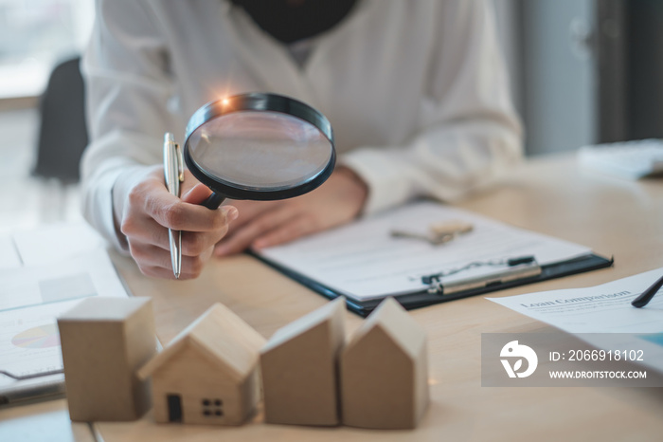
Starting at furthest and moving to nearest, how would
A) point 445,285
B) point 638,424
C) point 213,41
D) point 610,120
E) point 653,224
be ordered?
point 610,120, point 213,41, point 653,224, point 445,285, point 638,424

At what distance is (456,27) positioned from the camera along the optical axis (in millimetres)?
1205

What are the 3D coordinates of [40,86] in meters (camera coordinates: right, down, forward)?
(-1.53, -0.70, 3.24)

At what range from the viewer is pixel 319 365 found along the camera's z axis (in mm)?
445

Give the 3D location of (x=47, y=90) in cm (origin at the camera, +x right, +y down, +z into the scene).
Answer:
(-87, -40, 189)

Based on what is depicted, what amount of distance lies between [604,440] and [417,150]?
796mm

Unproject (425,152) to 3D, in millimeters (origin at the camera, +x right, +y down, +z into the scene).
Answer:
(178, -130, 1167)

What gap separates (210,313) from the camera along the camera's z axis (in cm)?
49

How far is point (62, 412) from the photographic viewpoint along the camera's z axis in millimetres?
507

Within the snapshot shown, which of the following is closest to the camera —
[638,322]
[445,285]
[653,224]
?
[638,322]

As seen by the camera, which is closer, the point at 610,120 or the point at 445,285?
the point at 445,285

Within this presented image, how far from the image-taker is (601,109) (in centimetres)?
252

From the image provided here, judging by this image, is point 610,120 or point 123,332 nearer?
point 123,332

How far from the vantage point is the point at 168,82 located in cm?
115

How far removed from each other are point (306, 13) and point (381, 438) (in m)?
0.87

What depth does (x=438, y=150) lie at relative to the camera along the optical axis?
118 centimetres

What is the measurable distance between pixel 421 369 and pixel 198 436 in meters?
0.17

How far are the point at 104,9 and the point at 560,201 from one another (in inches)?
33.1

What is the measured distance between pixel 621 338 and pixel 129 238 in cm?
50

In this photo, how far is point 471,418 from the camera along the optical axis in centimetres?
46

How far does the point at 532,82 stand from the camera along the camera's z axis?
304 cm

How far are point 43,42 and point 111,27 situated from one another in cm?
279

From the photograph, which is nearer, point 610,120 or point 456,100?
point 456,100
